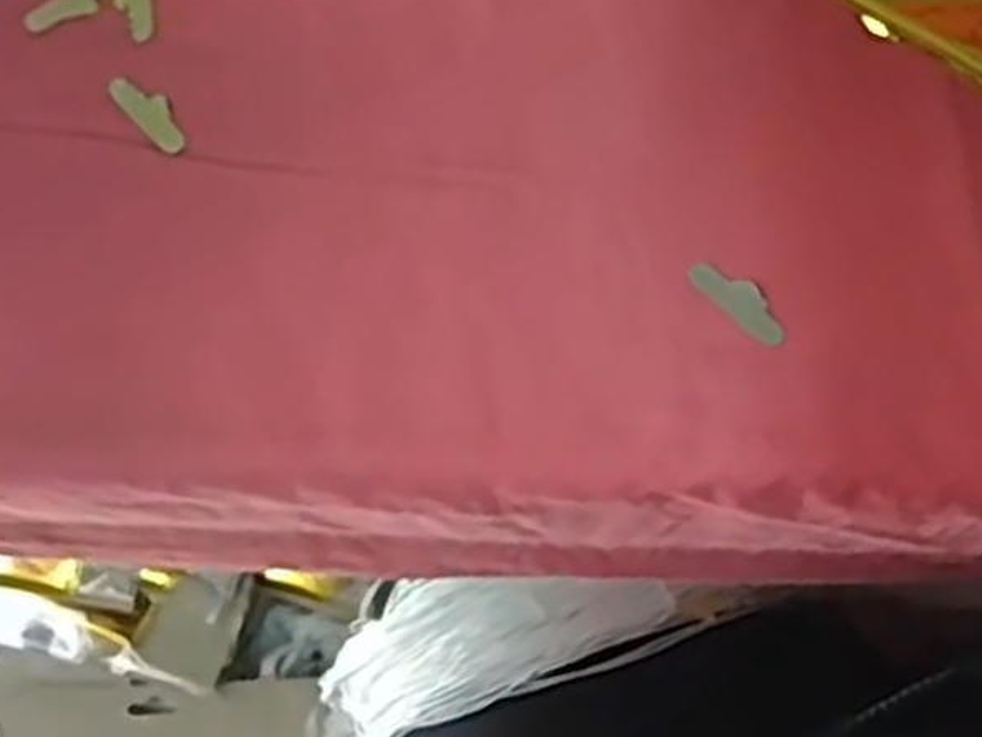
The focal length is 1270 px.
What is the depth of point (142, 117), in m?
0.320
